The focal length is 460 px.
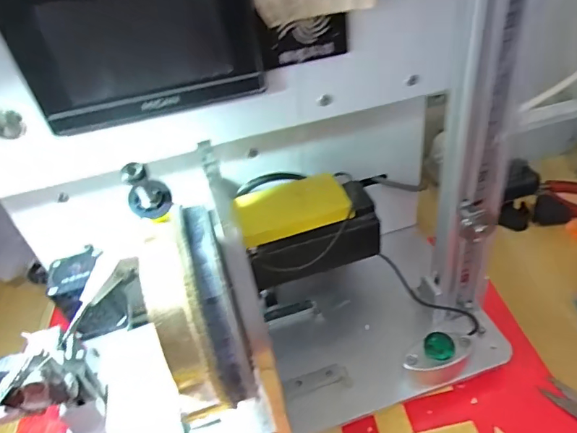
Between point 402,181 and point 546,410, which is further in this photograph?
point 402,181

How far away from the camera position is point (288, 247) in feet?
1.17

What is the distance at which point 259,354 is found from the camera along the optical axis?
247 mm

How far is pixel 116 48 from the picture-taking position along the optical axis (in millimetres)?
266

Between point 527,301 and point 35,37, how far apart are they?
440 mm

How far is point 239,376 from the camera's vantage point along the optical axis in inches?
9.17

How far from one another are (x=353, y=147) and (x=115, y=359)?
0.986 feet

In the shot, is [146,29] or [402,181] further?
[402,181]

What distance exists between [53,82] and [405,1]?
225 millimetres

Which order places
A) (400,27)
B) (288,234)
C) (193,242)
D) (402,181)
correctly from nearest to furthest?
(193,242) → (400,27) → (288,234) → (402,181)

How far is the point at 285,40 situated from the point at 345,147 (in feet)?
0.49

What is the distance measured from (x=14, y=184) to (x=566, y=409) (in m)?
0.45

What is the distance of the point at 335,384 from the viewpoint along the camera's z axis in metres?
0.37

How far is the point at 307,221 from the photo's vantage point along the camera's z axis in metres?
0.36

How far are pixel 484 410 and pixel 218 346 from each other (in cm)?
24.5

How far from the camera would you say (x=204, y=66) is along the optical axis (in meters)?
0.29

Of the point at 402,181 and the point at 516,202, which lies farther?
the point at 516,202

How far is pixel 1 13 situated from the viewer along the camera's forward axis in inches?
9.27

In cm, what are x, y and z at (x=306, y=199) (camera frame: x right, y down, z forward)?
(1.5, -1.3, 36.7)

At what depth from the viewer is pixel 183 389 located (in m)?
0.24

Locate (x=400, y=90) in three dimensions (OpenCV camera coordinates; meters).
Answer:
(0.087, -0.097, 0.348)

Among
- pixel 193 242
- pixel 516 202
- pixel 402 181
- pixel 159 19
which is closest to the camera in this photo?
pixel 193 242

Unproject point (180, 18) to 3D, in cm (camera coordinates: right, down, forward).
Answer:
(-6.2, -11.5, 26.8)
